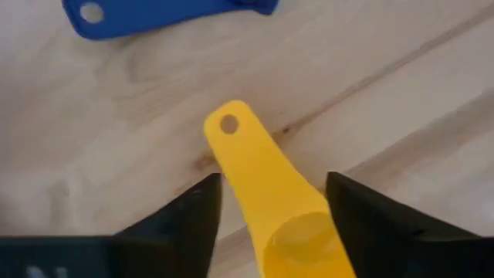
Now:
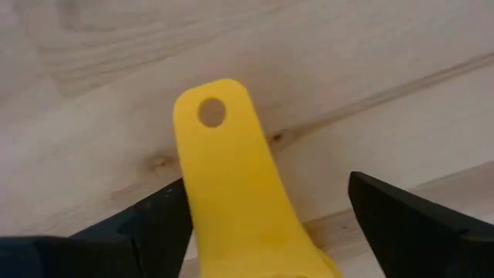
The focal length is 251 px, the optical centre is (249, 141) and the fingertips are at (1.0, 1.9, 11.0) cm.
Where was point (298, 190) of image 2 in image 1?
[307, 164]
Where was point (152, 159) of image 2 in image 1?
[200, 161]
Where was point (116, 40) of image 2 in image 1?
[165, 84]
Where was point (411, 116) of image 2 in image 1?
[373, 99]
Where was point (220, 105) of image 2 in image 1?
[234, 118]
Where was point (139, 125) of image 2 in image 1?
[187, 139]
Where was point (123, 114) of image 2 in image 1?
[175, 133]
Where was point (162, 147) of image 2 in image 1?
[206, 152]
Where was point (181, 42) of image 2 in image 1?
[210, 78]
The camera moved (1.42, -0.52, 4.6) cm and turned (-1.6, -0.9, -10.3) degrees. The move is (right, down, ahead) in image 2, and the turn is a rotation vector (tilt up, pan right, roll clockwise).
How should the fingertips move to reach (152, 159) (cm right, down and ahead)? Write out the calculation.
In image 1: (200, 161)
Lens distortion: small
With the camera's turn undone = (200, 161) rotated by (1.6, 0.9, 10.3) degrees = (202, 145)
Shift in x = 202 − 152 = 50 px
Pixels from centre = 202 − 249 = -47 px
Depth = (focal length × move right − pixels from centre × move ahead) / shift = (251 × 1.42 − (-47) × 4.6) / 50 = (356.42 − (-216.2)) / 50 = 572.62 / 50 = 11.5 cm
Right of the camera = (x − centre x) × depth / focal length = (152 − 249) × 11.5 / 251 = -4.4 cm
Down from the camera = (y − centre y) × depth / focal length = (159 − 141) × 11.5 / 251 = 0.8 cm
From the fingertips = (right, down, depth) − fingertips = (-4.4, 0.8, 11.5) − (1.0, 1.9, 11.0) = (-5.4, -1.1, 0.5) cm
Between the fingers? no
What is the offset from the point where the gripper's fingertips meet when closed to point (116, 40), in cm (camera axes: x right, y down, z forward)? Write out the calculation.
In image 1: (165, 84)
Lens distortion: small
With the camera's turn undone = (165, 84) rotated by (1.6, 0.9, 10.3) degrees = (181, 63)
Shift in x = 181 − 116 = 65 px
Pixels from centre = 181 − 249 = -68 px
Depth = (focal length × move right − pixels from centre × move ahead) / shift = (251 × 1.42 − (-68) × 4.6) / 65 = (356.42 − (-312.8)) / 65 = 669.22 / 65 = 10.3 cm
Right of the camera = (x − centre x) × depth / focal length = (116 − 249) × 10.3 / 251 = -5.5 cm
Down from the camera = (y − centre y) × depth / focal length = (40 − 141) × 10.3 / 251 = -4.1 cm
From the fingertips = (right, down, depth) − fingertips = (-5.5, -4.1, 10.3) − (1.0, 1.9, 11.0) = (-6.5, -6.0, -0.7) cm
Between the fingers? no
